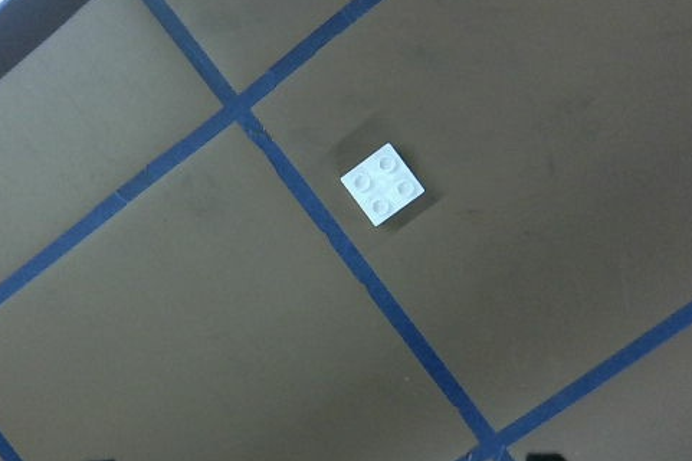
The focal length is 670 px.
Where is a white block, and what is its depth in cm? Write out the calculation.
Location: (381, 183)
Edges: (364, 160), (401, 209)
Size in the image = sqrt((401 - 364)^2 + (209 - 160)^2) = 61 px
Actual size ≈ 3.2 cm
Distance = focal length * actual size / size in the image = 670 * 3.2 / 61 = 35.1 cm
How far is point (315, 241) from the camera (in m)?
0.37
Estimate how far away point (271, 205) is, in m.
0.37
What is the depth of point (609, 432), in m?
0.36
